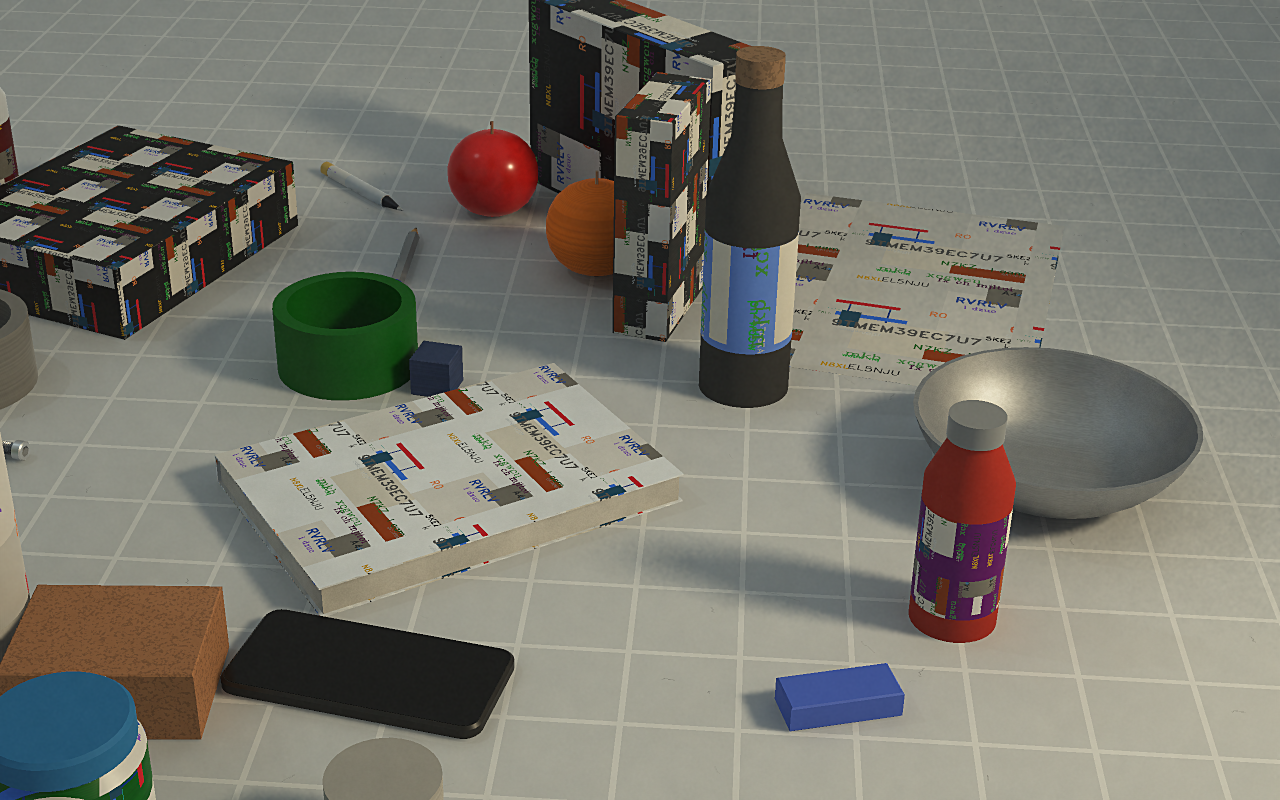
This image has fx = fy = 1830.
How wide do my fingers need to spread to hold the block at (x=839, y=697)? Give it in mm.
=> Roughly 28 mm.
How wide is the bottle at (x=963, y=527), for grasping purposes? Give it in mm.
=> Roughly 46 mm.
need width of the roll of tape at (x=345, y=351)
Give it in mm.
=> Roughly 92 mm.
Measure longest side of the block at (x=839, y=697). Give it in mm.
=> Roughly 63 mm.
Tell me how long the bottle at (x=963, y=527) is, end to end. Give it in mm.
=> Roughly 135 mm.
What's the spatial distance between the roll of tape at (x=345, y=351) and the bottle at (x=963, y=527)? Give it in mm.
=> Roughly 438 mm.
